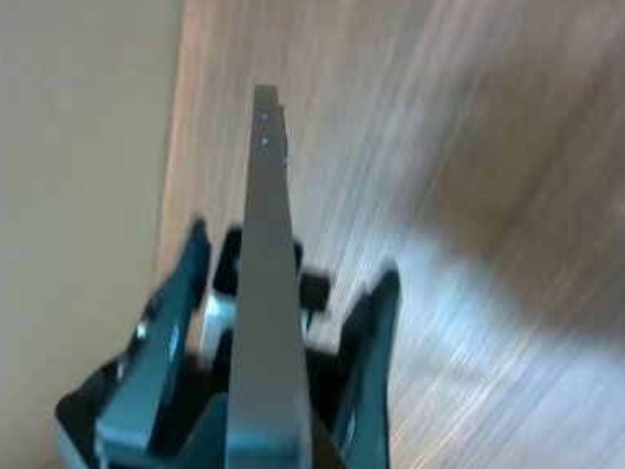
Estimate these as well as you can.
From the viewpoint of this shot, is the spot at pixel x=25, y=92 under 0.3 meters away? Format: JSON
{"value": false}
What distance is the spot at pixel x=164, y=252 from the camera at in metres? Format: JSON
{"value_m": 0.638}
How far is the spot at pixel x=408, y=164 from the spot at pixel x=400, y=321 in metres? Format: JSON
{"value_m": 0.119}
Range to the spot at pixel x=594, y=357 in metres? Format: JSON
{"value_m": 0.305}
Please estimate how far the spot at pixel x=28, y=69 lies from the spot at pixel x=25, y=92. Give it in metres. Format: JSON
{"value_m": 0.020}
